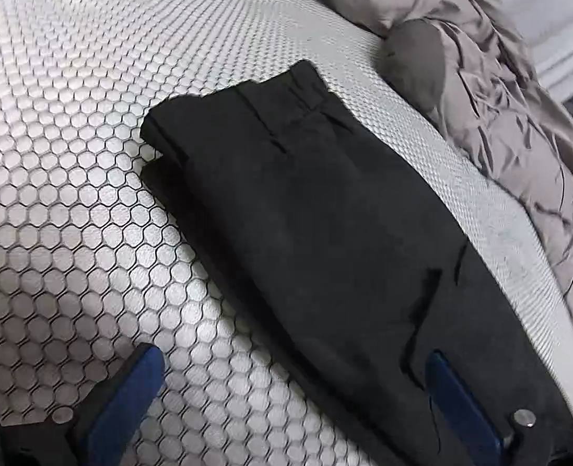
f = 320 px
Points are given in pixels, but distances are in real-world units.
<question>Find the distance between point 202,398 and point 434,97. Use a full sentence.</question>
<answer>A straight line from point 202,398 to point 434,97 would be 0.496 meters long.</answer>
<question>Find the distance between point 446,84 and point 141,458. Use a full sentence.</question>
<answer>A straight line from point 446,84 to point 141,458 would be 0.566 meters long.</answer>
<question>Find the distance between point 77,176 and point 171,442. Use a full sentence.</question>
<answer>A straight line from point 77,176 to point 171,442 would be 0.134 meters long.</answer>
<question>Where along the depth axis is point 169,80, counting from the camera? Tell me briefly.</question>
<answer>Point 169,80 lies at roughly 0.204 meters from the camera.</answer>
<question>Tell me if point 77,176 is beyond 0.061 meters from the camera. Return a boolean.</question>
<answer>True</answer>
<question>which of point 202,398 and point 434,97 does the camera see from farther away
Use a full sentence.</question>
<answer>Between point 202,398 and point 434,97, the more distant from the lens is point 434,97.</answer>
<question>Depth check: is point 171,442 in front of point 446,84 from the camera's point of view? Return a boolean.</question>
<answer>True</answer>
